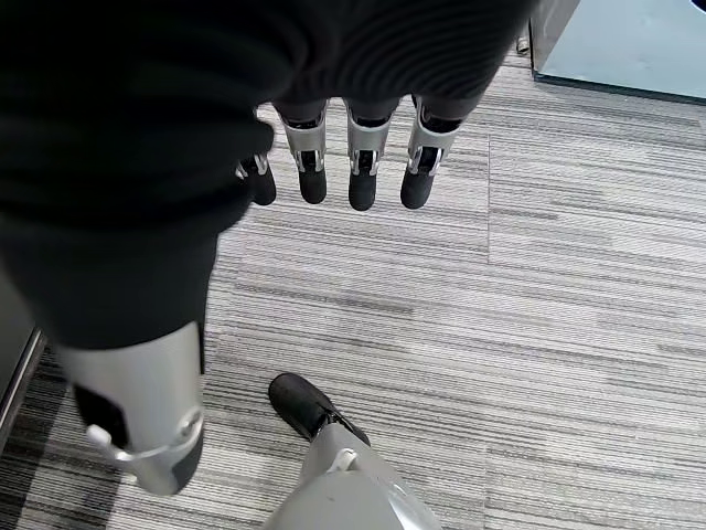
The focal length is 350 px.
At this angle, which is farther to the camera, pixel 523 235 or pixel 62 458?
pixel 523 235

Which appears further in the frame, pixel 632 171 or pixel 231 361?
pixel 632 171

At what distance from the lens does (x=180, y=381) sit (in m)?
0.08

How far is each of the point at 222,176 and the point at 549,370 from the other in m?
0.63

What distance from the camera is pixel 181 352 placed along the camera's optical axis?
0.08 meters

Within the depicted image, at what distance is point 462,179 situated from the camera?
666mm

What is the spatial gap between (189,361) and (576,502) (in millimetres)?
636

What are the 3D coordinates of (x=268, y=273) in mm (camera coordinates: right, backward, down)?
(-116, -607, -15)

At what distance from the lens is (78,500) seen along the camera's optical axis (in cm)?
49.8

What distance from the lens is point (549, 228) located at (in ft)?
2.07

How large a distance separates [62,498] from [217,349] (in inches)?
11.61

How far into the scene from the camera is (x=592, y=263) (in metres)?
0.61

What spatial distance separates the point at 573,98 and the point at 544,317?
491 millimetres

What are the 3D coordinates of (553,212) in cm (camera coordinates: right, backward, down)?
(40.4, -64.1, -12.7)

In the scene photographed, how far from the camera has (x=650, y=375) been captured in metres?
0.55

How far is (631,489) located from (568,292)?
0.30 metres

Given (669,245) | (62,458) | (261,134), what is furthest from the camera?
(669,245)

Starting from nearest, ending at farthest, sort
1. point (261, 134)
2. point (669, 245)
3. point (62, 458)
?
1. point (261, 134)
2. point (62, 458)
3. point (669, 245)

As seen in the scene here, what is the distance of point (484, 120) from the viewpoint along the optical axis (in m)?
0.71

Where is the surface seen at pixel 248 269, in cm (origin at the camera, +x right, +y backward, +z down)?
(-15.1, -61.0, -2.0)

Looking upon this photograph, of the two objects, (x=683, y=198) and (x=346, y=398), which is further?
(x=683, y=198)

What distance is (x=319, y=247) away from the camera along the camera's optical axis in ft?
2.04

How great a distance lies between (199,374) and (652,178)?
2.935 ft
